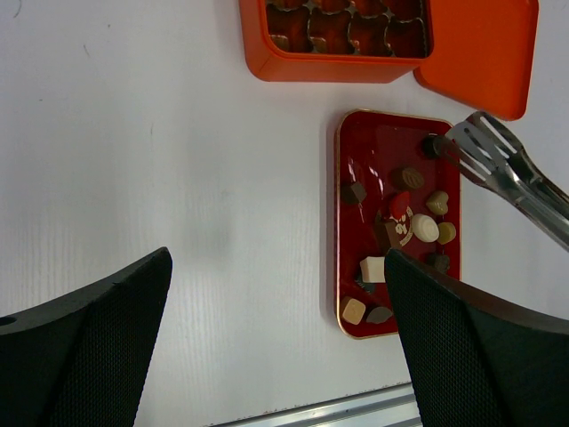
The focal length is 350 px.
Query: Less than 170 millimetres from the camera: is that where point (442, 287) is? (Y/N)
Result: Y
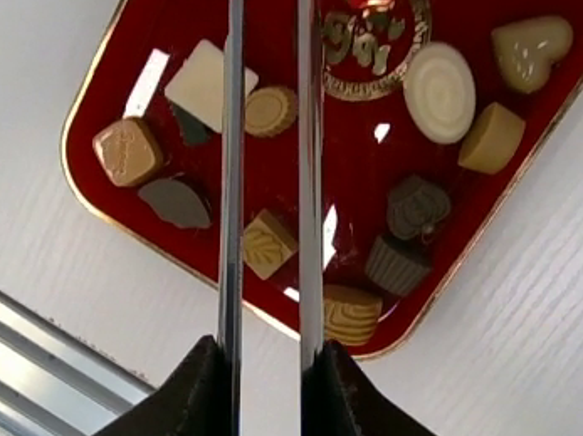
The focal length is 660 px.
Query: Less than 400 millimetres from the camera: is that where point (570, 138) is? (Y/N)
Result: Y
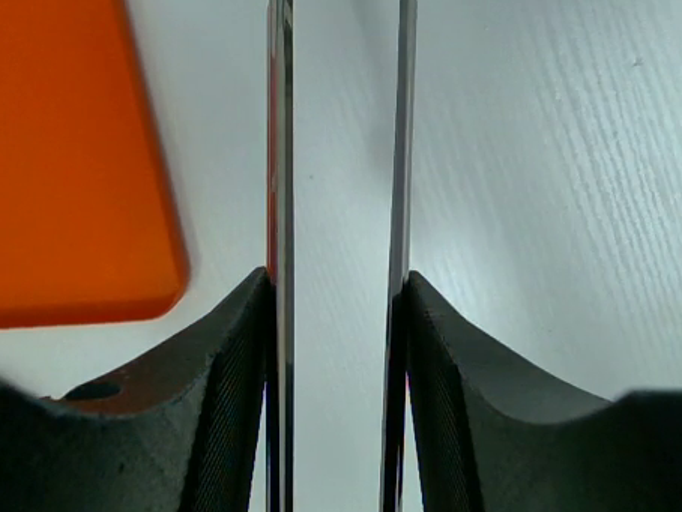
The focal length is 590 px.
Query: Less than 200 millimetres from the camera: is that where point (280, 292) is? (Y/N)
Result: N
